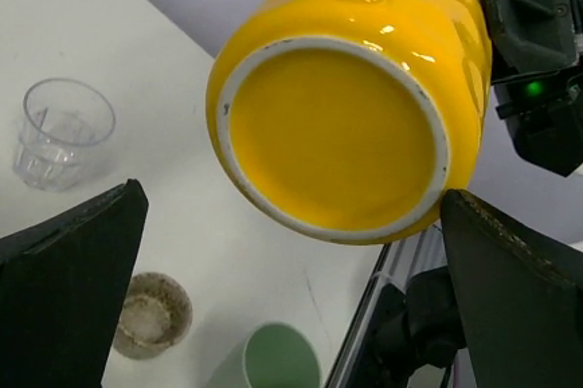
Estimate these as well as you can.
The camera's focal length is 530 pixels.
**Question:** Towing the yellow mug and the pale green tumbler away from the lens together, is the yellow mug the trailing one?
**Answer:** yes

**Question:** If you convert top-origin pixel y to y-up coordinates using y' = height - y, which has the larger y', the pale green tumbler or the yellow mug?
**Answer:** the yellow mug

